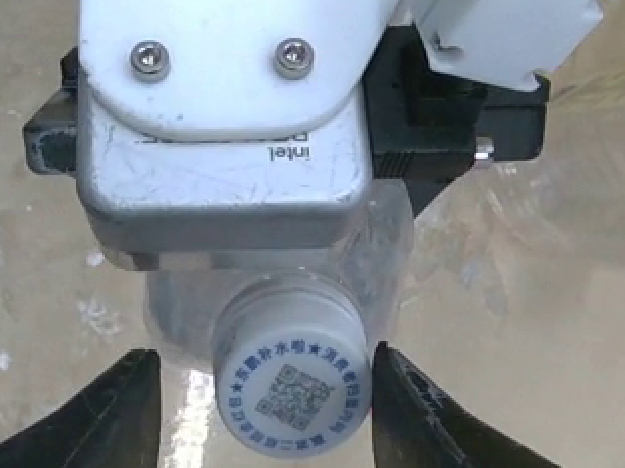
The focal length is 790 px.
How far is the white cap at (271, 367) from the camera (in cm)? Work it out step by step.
Actual size ≈ 2.8 cm
Edge pixels: (216, 374), (367, 357)
Apparent size = √((367 − 216)² + (374 − 357)²) = 152 px
Distance from the camera = focal length × actual size ÷ apparent size = 790 × 2.8 ÷ 152 = 14.6 cm
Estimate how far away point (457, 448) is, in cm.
9.5
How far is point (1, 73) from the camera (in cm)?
38.5
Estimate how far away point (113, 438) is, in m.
0.106
